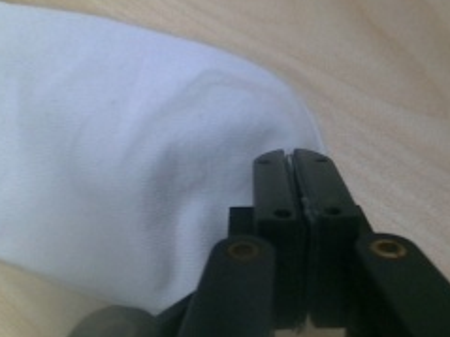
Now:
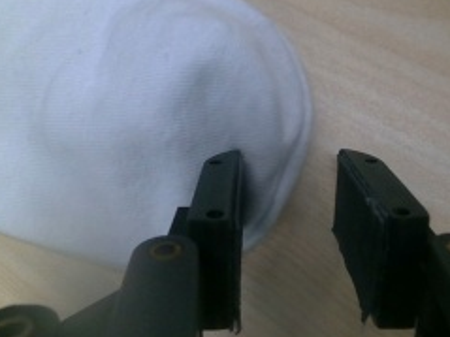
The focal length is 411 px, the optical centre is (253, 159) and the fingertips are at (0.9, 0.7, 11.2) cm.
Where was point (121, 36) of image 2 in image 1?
[155, 94]
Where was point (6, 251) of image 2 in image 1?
[14, 286]
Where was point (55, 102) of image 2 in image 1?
[85, 146]
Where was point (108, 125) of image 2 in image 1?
[136, 175]
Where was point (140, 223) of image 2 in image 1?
[160, 264]
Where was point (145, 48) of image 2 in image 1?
[178, 109]
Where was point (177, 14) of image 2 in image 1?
[213, 80]
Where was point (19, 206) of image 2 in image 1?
[39, 241]
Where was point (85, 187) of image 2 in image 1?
[108, 228]
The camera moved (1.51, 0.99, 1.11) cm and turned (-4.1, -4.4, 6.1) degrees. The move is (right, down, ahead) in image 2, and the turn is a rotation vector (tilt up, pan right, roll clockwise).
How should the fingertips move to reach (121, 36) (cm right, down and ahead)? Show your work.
Match in image 1: (155, 94)
Lens distortion: small
Corrected for the turn = (155, 94) rotated by (4.1, 4.4, -6.1) degrees = (179, 74)
Parallax in x = 179 - 121 = 58 px
Pixels from centre = 179 - 253 = -74 px
Depth = (focal length * move right - pixels from centre * move ahead) / parallax = (411 * 1.51 - (-74) * 1.11) / 58 = (620.61 - (-82.14)) / 58 = 702.75 / 58 = 12.1 cm
Right of the camera = (x - centre x) * depth / focal length = (121 - 253) * 12.1 / 411 = -3.9 cm
Down from the camera = (y - centre y) * depth / focal length = (36 - 159) * 12.1 / 411 = -3.6 cm
Offset = (right, down, depth) - fingertips = (-3.9, -3.6, 12.1) - (0.9, 0.7, 11.2) = (-4.8, -4.3, 0.9) cm
If I closed now, would that point be between the fingertips? no
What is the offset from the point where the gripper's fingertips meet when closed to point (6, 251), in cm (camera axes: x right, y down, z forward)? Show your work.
Match in image 1: (14, 286)
Lens distortion: small
Corrected for the turn = (14, 286) rotated by (4.1, 4.4, -6.1) degrees = (71, 272)
Parallax in x = 71 - 6 = 65 px
Pixels from centre = 71 - 253 = -182 px
Depth = (focal length * move right - pixels from centre * move ahead) / parallax = (411 * 1.51 - (-182) * 1.11) / 65 = (620.61 - (-202.02)) / 65 = 822.63 / 65 = 12.7 cm
Right of the camera = (x - centre x) * depth / focal length = (6 - 253) * 12.7 / 411 = -7.6 cm
Down from the camera = (y - centre y) * depth / focal length = (251 - 159) * 12.7 / 411 = 2.8 cm
Offset = (right, down, depth) - fingertips = (-7.6, 2.8, 12.7) - (0.9, 0.7, 11.2) = (-8.5, 2.1, 1.5) cm
If I closed now, would that point be between the fingertips? no
